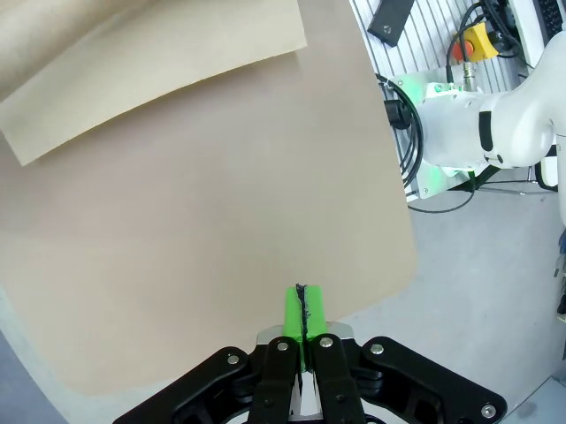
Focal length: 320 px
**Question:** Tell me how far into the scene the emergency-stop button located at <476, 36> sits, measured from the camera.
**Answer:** 47.1 centimeters.

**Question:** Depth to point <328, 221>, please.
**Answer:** 40.3 centimeters.

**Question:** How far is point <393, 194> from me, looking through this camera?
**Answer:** 41.4 centimeters.

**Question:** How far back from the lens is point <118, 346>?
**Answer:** 38.2 centimeters.

